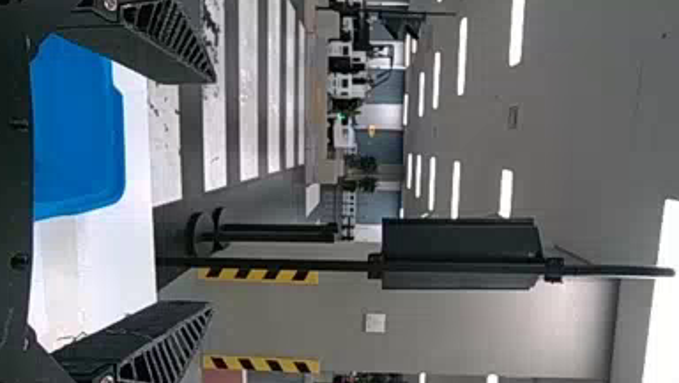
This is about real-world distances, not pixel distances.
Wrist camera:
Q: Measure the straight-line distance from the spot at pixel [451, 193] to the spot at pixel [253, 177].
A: 398.8 centimetres
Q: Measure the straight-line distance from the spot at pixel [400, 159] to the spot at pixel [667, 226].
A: 914.8 centimetres
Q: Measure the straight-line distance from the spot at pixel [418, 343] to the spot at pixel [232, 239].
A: 138.7 centimetres
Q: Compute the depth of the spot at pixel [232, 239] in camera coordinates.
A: 252.6 centimetres
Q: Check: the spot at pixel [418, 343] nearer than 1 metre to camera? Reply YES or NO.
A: NO
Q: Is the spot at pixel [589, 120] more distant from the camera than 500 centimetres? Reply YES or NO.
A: NO
